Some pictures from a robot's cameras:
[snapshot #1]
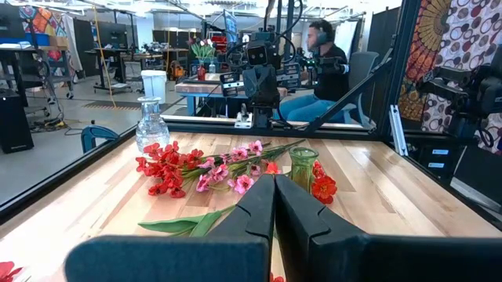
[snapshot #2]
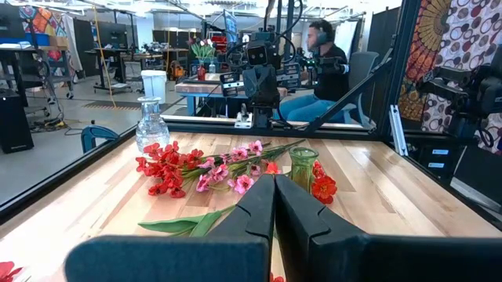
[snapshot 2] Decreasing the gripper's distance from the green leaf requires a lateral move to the left.
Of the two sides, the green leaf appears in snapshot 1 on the left.
